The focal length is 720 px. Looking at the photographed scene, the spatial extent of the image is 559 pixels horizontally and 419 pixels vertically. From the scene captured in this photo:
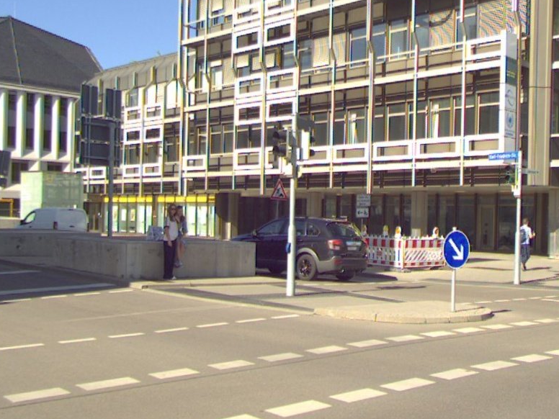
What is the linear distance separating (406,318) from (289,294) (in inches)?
151

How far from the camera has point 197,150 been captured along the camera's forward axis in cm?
4583

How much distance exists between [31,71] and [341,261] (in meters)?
57.6

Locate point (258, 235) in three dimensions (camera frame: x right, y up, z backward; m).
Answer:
(-0.60, -0.71, -20.50)

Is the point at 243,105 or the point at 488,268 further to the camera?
the point at 243,105

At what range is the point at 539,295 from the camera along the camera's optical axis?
632 inches

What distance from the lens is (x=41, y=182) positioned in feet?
146

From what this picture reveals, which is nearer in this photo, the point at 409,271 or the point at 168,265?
the point at 168,265

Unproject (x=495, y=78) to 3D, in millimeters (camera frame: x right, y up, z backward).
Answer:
(9361, 5453, -31094)

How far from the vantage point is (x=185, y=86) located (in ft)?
148

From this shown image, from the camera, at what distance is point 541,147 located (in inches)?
1175

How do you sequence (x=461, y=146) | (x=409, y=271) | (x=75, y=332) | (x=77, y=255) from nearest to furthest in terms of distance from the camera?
1. (x=75, y=332)
2. (x=77, y=255)
3. (x=409, y=271)
4. (x=461, y=146)

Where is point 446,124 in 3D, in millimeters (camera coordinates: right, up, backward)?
(8064, 3960, -34418)

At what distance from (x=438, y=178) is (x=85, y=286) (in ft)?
70.8

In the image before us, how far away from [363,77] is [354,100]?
2030mm

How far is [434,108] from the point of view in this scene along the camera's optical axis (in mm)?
33602

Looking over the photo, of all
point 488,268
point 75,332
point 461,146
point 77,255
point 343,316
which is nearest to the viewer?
point 75,332

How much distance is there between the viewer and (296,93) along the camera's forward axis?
3812 centimetres

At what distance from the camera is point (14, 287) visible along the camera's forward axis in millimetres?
14570

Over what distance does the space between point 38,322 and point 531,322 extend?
7.25 m

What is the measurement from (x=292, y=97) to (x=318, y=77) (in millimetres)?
1726

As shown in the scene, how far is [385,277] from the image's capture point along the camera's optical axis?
68.6ft

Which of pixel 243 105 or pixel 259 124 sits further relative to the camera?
pixel 259 124
